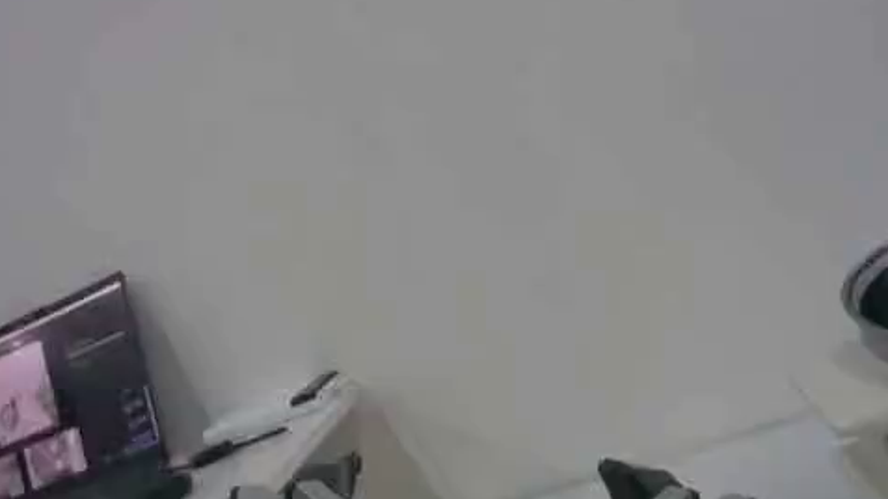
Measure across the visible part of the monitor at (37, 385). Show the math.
Actual size ≈ 24.6 cm
Edges: (16, 321), (71, 485)
Apparent size = √((71 − 16)² + (485 − 321)²) = 173 px
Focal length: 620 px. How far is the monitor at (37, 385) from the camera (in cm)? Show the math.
Distance from the camera = focal length × actual size ÷ apparent size = 620 × 24.6 ÷ 173 = 88.2 cm
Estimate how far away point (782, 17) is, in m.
0.569
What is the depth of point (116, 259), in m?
0.818
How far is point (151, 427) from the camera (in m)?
0.788
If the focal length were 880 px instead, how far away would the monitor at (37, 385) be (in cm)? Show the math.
Distance from the camera = focal length × actual size ÷ apparent size = 880 × 24.6 ÷ 173 = 125.1 cm
